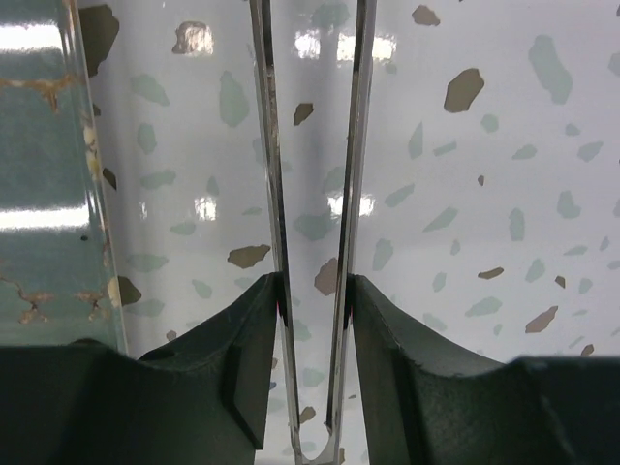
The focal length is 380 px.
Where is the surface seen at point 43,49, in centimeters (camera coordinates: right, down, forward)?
(-9.1, -6.3, 12.5)

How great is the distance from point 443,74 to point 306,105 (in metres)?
0.057

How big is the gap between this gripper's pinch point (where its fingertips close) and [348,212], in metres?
0.037

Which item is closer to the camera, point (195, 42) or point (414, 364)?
point (414, 364)

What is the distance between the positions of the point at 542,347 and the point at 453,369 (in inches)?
8.14

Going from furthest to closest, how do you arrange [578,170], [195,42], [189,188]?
[578,170] → [189,188] → [195,42]

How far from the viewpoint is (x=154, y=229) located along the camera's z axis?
0.162m

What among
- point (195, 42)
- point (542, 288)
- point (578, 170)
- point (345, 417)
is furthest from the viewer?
point (345, 417)

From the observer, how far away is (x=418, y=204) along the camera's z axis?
0.176m

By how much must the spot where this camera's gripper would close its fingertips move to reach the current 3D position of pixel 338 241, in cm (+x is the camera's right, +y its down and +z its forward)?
(1.1, -1.6, 2.8)

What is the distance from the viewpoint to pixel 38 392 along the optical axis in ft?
0.103

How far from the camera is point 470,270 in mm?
197

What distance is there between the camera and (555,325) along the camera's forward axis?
22.4 centimetres

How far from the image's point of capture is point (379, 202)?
17.3 cm

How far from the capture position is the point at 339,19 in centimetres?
13.8

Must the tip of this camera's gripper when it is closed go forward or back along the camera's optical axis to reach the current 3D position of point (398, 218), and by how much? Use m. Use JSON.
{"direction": "forward", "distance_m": 0.028}

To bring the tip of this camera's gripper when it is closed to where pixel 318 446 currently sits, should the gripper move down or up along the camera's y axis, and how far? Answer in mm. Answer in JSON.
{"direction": "down", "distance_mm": 113}

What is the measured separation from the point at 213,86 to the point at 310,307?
0.110 m

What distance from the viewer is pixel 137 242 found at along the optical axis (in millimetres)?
163

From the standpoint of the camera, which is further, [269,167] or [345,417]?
[345,417]

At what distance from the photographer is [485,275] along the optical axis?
0.656ft

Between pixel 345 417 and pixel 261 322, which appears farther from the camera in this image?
pixel 345 417

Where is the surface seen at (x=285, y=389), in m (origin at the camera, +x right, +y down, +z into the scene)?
(-0.018, 0.085, 0.214)

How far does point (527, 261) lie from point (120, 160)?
0.199 metres

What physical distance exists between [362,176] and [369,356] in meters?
0.087

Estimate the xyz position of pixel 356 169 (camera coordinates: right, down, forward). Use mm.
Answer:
(17, -30, 163)

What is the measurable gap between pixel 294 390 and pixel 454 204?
0.127m
